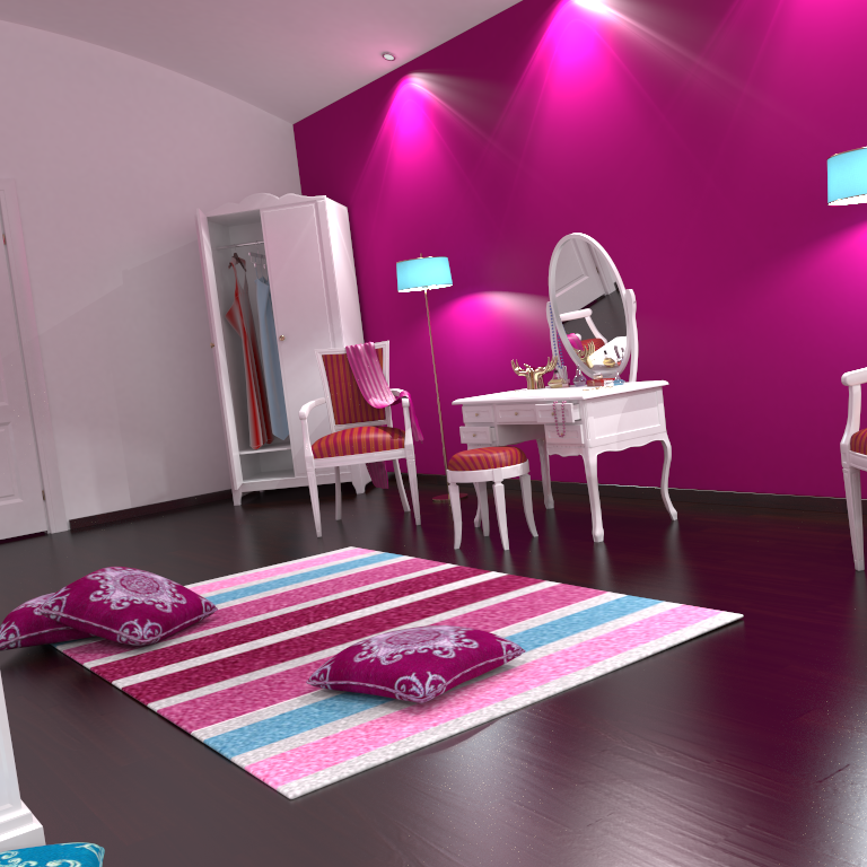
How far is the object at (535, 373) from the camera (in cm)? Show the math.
Endpoints: (511, 366), (554, 366)
True size ≈ 20.2 cm
Size in pixels = 554 − 511 = 43 px
Focal length ≈ 1000 px
Depth = focal length × true size / size in pixels = 1000 × 20.2 / 43 = 469.8 cm
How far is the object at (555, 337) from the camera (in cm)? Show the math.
Endpoints: (546, 303), (560, 371)
True size ≈ 32.6 cm
Size in pixels = √((560 − 546)² + (371 − 303)²) = 69 px
Depth = focal length × true size / size in pixels = 1000 × 32.6 / 69 = 472.5 cm
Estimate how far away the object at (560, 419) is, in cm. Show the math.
Endpoints: (561, 402), (560, 438)
True size ≈ 14.2 cm
Size in pixels = √((561 − 560)² + (438 − 402)²) = 36 px
Depth = focal length × true size / size in pixels = 1000 × 14.2 / 36 = 394.4 cm
